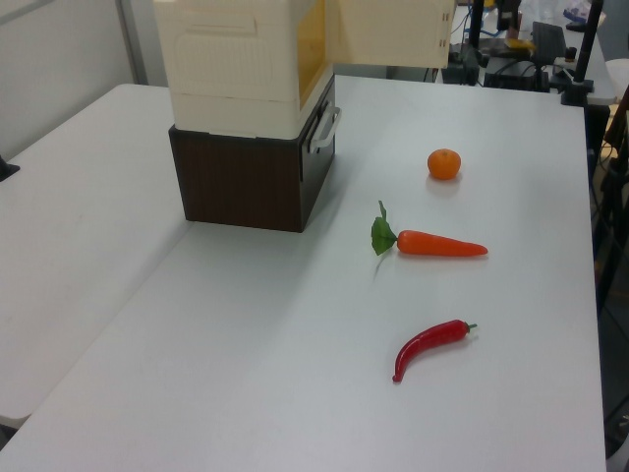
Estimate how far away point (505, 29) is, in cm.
116.7
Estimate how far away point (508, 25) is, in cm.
115.6
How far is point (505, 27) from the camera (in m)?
1.16
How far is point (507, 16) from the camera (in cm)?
114.8
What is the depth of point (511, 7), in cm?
112.0
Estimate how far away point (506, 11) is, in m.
1.14
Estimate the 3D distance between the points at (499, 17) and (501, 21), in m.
0.009
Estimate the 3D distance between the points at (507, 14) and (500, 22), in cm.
2.0
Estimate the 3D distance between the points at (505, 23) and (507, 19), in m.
0.008
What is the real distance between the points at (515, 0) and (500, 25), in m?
0.07
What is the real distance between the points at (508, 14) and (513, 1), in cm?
4.6
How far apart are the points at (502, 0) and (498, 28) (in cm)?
5.5
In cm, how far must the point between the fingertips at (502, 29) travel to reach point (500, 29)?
1.0
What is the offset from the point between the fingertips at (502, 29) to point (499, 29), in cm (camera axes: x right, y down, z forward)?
-0.8, 0.1, -0.8
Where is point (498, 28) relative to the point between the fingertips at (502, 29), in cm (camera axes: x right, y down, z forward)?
-1.0, -0.1, -0.8
